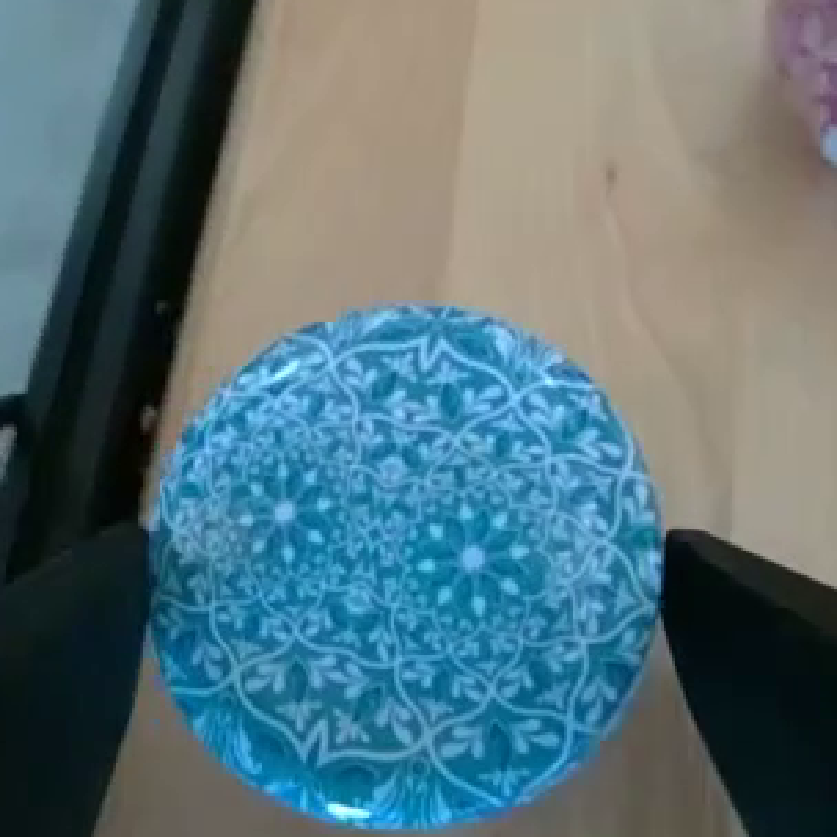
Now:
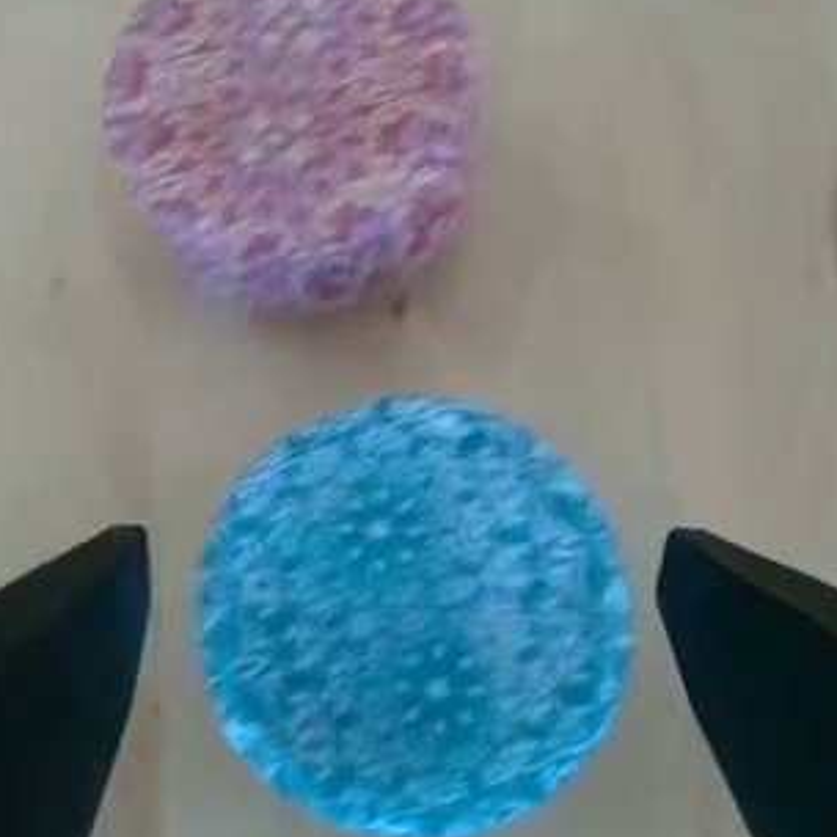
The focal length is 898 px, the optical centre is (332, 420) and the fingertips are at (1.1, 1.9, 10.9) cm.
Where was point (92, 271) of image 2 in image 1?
[654, 161]
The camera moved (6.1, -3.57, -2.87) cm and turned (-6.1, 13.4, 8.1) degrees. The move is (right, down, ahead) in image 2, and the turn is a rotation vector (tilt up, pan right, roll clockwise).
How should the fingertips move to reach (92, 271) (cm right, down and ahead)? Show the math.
In image 1: (654, 161)
Lens distortion: small
Without the rotation = (654, 161) rotated by (6.1, -13.4, -8.1) degrees = (395, 41)
Shift in x = 395 − 92 = 303 px
Pixels from centre = 395 − 332 = 63 px
Depth = (focal length × move right − pixels from centre × move ahead) / shift = (898 × 6.1 − 63 × (-2.87)) / 303 = (5477.8 − (-180.81)) / 303 = 5658.61 / 303 = 18.7 cm
Right of the camera = (x − centre x) × depth / focal length = (92 − 332) × 18.7 / 898 = -5.0 cm
Down from the camera = (y − centre y) × depth / focal length = (271 − 420) × 18.7 / 898 = -3.1 cm
Offset = (right, down, depth) − fingertips = (-5.0, -3.1, 18.7) − (1.1, 1.9, 10.9) = (-6.1, -5.0, 7.8) cm
If I closed now, would that point be between the fingertips? no
